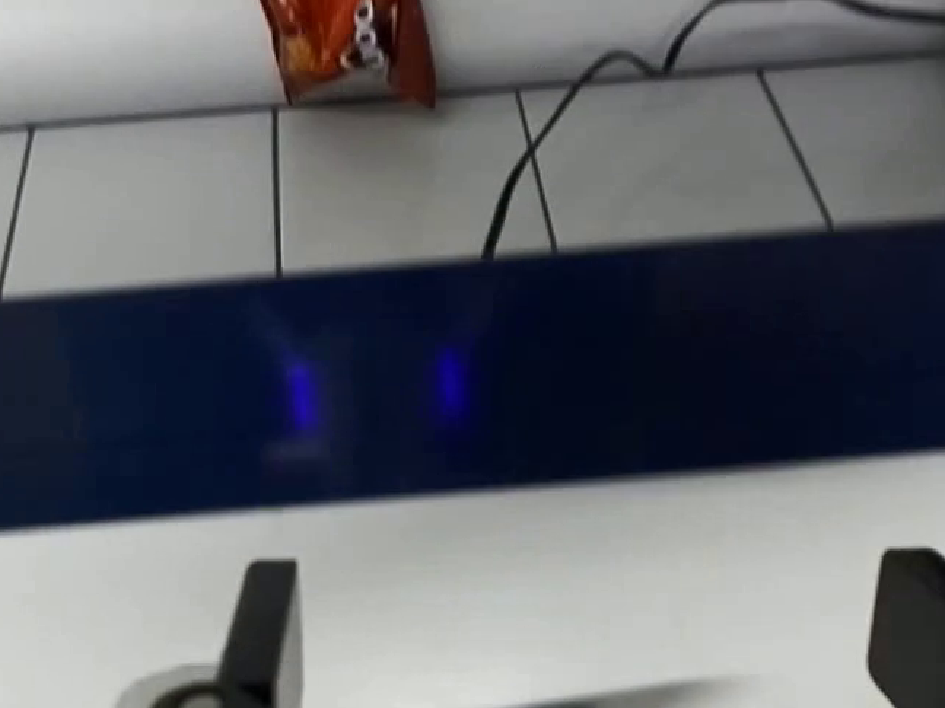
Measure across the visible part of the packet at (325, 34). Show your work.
Physical size ≈ 11.6 cm
Edges: (271, 34), (426, 34)
Size in pixels = 426 - 271 = 155 px
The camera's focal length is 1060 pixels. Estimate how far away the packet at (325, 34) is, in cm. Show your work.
Depth = focal length × physical size / size in pixels = 1060 × 11.6 / 155 = 79.3 cm
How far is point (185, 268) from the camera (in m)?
0.783
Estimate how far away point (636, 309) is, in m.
0.257
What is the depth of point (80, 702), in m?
0.295
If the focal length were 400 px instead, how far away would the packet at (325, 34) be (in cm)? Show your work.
Depth = focal length × physical size / size in pixels = 400 × 11.6 / 155 = 29.9 cm
